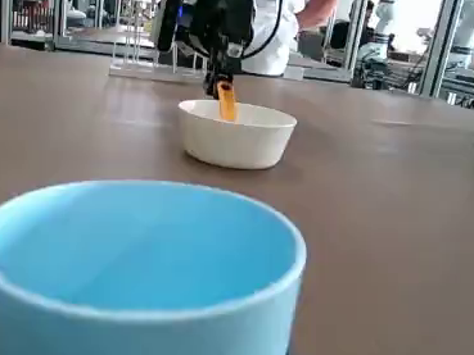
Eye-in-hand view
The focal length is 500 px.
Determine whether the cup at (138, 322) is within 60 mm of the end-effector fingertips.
no
